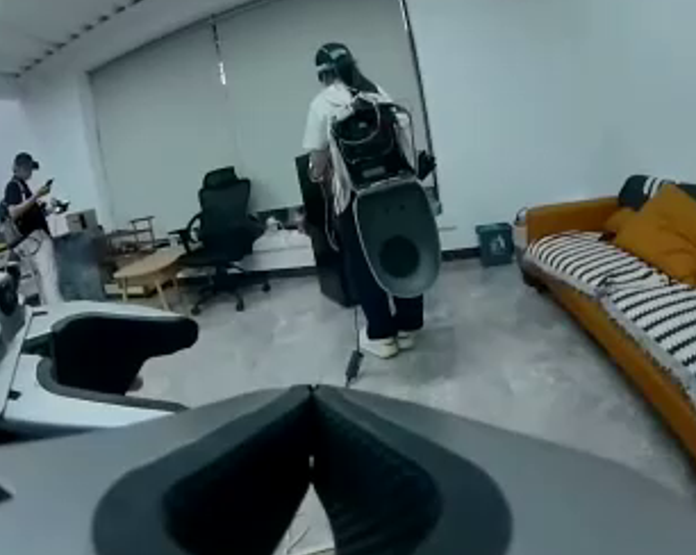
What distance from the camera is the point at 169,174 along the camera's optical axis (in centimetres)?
326.7

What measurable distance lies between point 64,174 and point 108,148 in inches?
29.36

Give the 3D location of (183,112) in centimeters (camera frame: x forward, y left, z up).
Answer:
(301.4, 169.1, 166.9)

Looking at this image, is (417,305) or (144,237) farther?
(144,237)

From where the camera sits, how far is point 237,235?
2979mm

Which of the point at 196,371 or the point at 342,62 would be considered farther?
the point at 196,371

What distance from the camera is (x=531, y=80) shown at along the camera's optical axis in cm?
235.4

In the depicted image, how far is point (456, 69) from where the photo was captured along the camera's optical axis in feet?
8.033

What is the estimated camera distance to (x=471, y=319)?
2026mm

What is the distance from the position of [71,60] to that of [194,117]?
1.893 meters

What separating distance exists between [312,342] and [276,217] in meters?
1.602

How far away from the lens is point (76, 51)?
2707 mm

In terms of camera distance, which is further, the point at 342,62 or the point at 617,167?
the point at 617,167

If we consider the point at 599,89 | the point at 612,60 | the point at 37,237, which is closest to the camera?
the point at 612,60

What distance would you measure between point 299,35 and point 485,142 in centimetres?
192.5

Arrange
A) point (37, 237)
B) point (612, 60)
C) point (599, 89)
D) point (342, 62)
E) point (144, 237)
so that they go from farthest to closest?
1. point (144, 237)
2. point (37, 237)
3. point (599, 89)
4. point (612, 60)
5. point (342, 62)

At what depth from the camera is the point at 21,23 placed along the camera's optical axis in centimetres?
189.7

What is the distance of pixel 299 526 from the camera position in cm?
96.2

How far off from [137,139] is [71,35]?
150.5 cm

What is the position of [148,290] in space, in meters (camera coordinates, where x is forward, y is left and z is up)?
(3.384, 2.139, -0.189)

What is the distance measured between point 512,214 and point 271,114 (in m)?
2.348

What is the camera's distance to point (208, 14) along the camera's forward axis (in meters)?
2.545

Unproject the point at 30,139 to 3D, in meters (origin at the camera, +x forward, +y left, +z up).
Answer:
(3.225, 4.221, 1.694)
